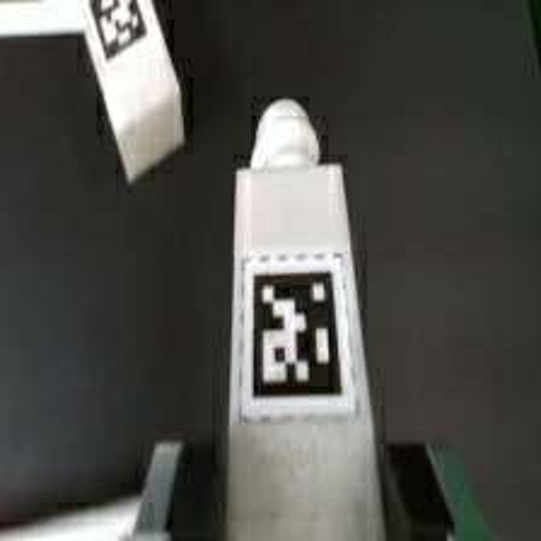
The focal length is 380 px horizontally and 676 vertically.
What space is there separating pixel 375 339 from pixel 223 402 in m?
0.081

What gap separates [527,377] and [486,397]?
0.027 metres

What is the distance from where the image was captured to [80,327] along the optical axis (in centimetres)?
17.8

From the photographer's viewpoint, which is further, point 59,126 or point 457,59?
point 457,59

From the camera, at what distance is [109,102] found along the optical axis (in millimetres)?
165

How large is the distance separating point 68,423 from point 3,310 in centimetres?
4.2

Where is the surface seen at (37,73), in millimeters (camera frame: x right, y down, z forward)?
(-119, -55, 192)

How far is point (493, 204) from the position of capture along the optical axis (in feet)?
0.735

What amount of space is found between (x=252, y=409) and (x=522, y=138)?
0.750ft

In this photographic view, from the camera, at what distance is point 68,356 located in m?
0.176

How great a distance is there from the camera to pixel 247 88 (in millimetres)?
210

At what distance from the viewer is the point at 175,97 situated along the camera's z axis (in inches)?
6.74

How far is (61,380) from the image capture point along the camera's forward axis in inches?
6.85

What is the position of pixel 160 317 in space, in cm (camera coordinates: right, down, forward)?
(-5.5, 1.4, 18.5)

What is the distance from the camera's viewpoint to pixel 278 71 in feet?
0.703

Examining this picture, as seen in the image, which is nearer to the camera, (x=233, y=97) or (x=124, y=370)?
(x=124, y=370)

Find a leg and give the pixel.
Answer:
(300, 291)
